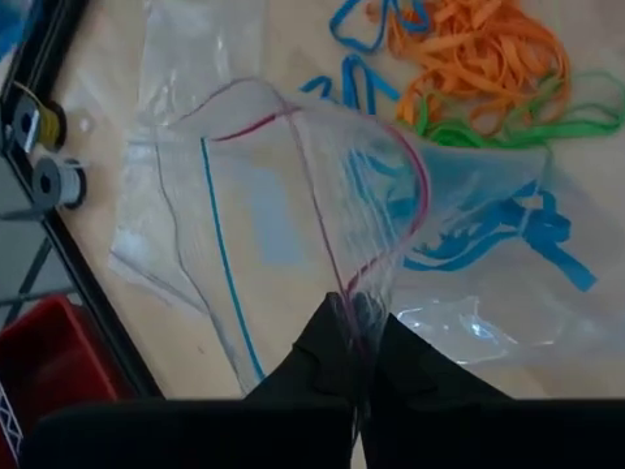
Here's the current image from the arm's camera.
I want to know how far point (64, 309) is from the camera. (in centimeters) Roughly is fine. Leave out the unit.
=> 129
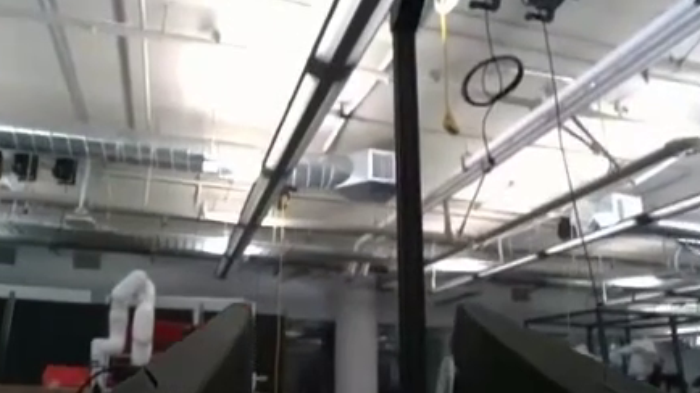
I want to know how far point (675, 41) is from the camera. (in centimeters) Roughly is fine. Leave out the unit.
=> 225
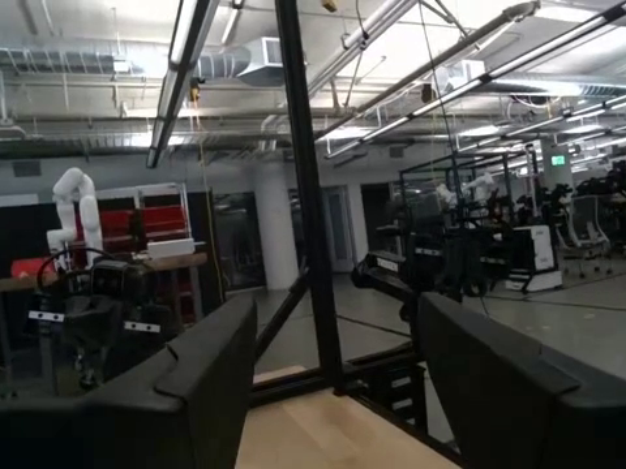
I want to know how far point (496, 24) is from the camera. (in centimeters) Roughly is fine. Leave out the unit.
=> 312
